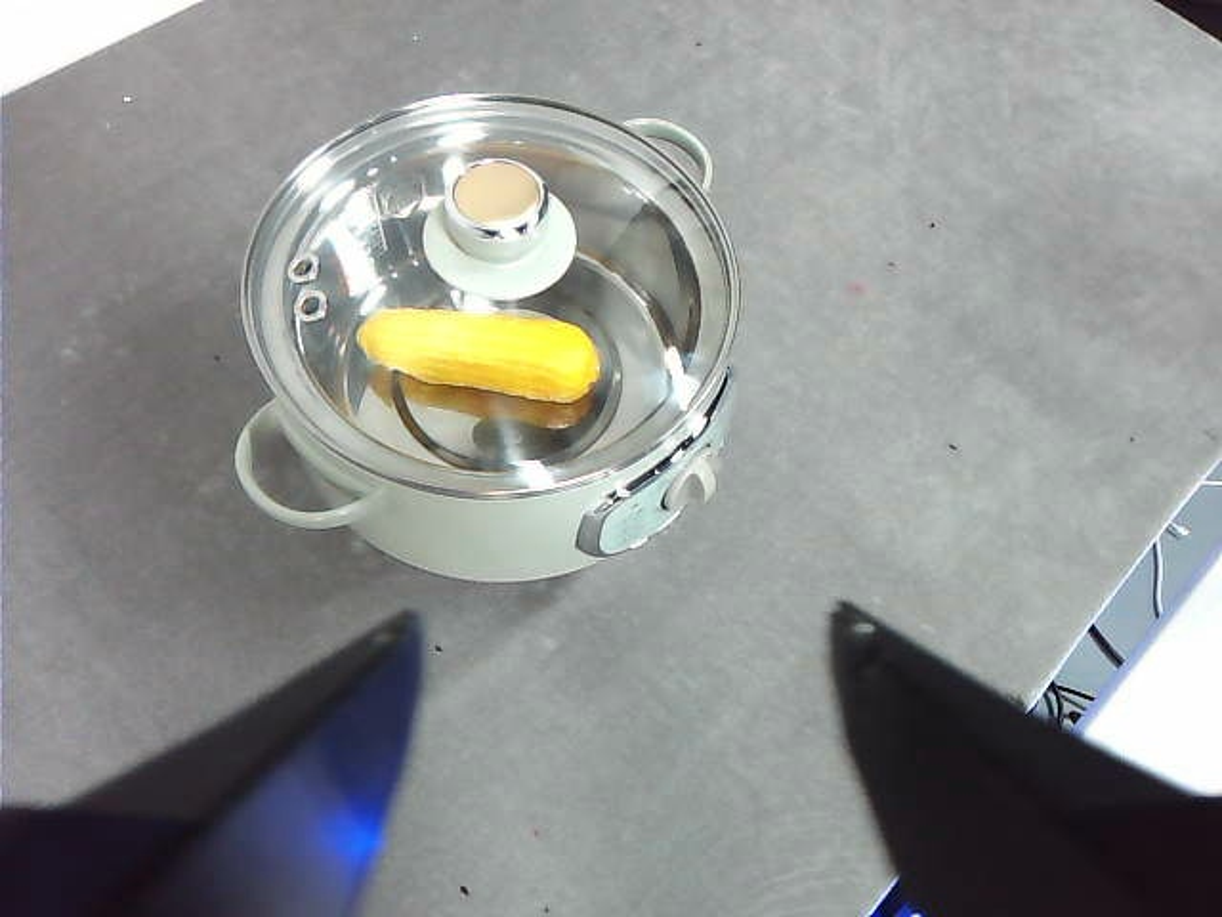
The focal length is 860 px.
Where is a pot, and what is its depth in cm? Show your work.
Pixel: (489, 526)
Endpoints: (243, 329), (732, 346)
Size in pixels = √((732 − 243)² + (346 − 329)²) = 489 px
Physical size ≈ 23.0 cm
Depth = focal length × physical size / size in pixels = 860 × 23.0 / 489 = 40.4 cm
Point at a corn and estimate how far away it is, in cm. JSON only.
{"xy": [478, 354], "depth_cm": 45.0}
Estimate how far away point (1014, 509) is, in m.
0.546
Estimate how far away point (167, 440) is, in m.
0.524
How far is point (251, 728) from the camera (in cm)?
9.2
